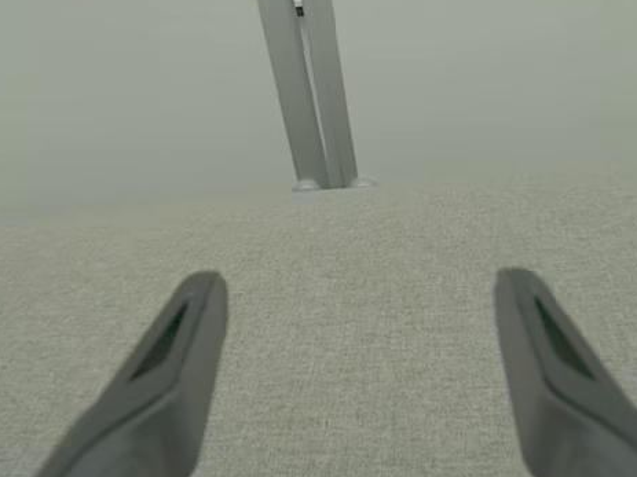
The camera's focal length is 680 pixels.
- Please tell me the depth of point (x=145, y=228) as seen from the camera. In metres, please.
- Maybe 0.47 m.
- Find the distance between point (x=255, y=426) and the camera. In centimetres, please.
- I'd say 28 cm.
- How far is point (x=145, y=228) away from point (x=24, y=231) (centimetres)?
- Around 11 cm.
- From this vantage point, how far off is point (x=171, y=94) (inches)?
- The depth is 31 in.
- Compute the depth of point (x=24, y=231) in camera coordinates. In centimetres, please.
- Somewhere near 50 cm.
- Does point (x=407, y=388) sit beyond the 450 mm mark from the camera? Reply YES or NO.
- NO
